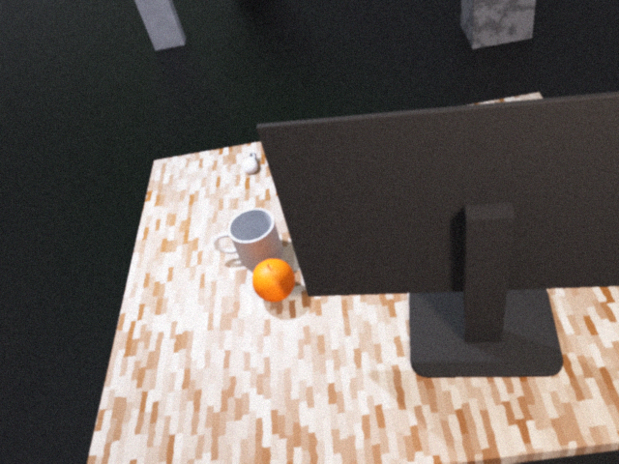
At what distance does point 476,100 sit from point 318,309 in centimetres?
177.7

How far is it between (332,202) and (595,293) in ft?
1.575

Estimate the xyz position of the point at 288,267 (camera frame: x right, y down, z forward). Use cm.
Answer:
(-3.6, 6.0, 98.3)

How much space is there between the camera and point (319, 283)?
84.1 centimetres

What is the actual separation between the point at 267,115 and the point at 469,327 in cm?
198.8

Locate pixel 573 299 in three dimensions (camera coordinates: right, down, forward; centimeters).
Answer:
(41.7, 10.6, 89.8)

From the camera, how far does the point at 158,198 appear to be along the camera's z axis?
1.261 m

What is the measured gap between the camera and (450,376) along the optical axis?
0.842 meters

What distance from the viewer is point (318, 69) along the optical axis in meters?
2.856

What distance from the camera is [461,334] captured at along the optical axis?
0.881m

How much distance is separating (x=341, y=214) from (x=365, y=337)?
0.276m

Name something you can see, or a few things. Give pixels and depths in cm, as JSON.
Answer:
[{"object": "monitor", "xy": [485, 170], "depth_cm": 65.4}, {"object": "mug", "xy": [250, 230], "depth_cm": 109.9}, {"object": "bulb", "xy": [250, 163], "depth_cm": 123.8}]

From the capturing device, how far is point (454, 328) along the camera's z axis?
891mm

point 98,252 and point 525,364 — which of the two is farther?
point 98,252

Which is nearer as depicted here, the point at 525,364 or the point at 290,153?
the point at 290,153

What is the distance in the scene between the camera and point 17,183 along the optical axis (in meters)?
2.648

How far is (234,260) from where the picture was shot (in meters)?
1.091

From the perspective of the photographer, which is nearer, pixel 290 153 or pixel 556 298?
pixel 290 153
